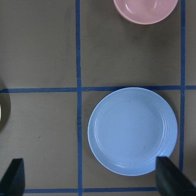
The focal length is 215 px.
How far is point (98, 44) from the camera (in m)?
0.491
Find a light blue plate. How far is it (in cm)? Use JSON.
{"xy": [133, 130], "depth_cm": 49.8}
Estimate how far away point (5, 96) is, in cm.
49.6
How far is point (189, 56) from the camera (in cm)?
49.3
